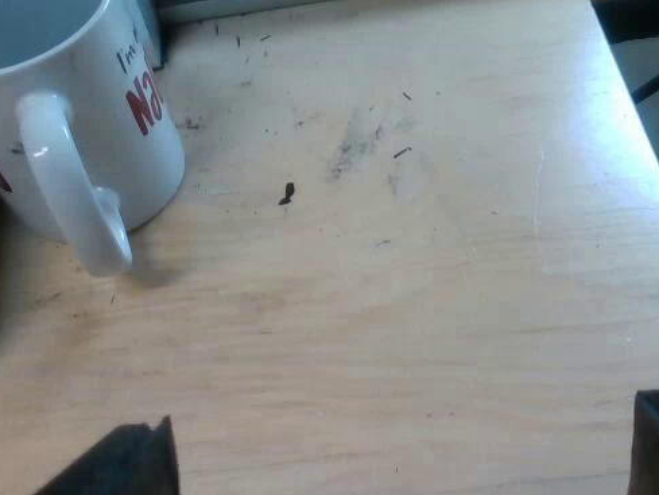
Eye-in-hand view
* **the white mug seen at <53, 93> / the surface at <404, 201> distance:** 14.7 centimeters
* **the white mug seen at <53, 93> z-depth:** 30.9 centimeters
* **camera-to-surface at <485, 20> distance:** 42.8 centimeters
